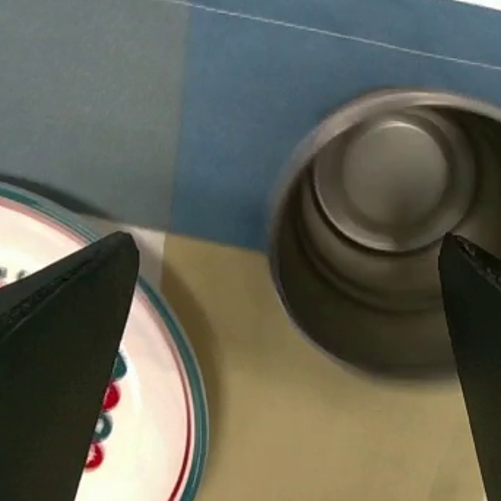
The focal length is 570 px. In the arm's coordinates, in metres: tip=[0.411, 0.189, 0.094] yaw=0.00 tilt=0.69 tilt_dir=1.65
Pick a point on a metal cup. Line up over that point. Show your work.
Metal cup: pixel (403, 168)
Where the gripper would land: (307, 193)
Error right in the image ≈ 0.036 m
Error up in the image ≈ 0.008 m
Image right, in the arm's axes = (cos(yaw), sin(yaw)) = (cos(0.00), sin(0.00)) = (1.000, 0.000)
Image up, in the arm's axes = (-sin(yaw), cos(yaw)) = (0.000, 1.000)
Move = error right * image right + error up * image up = 0.036 * (1.000, 0.000) + 0.008 * (0.000, 1.000) = (0.036, 0.008) m
Target = tip + move = (0.411, 0.189) + (0.036, 0.008) = (0.447, 0.197) m
Length of the move = sqrt(0.036^2 + 0.008^2) = 0.037 m
Lined up before the move (within 0.02 m)? 0.037 >= 0.02, so no
